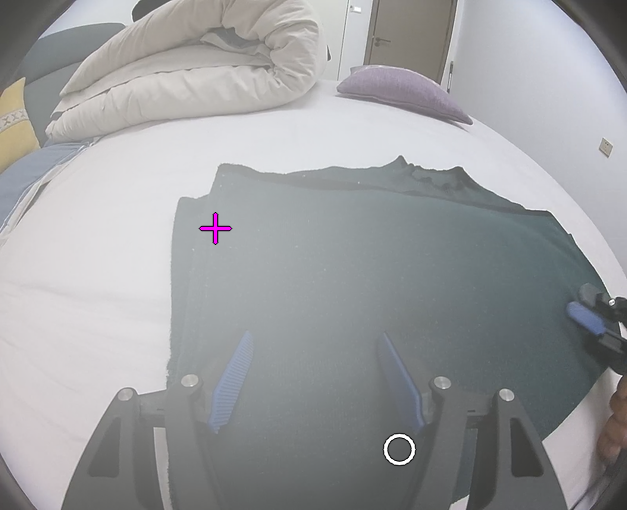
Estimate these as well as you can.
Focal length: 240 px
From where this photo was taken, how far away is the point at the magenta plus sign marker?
Somewhere near 5.8in.
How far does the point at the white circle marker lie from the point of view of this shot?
Looks like 3.1in.
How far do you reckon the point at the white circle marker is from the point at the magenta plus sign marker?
I get 6.4in.
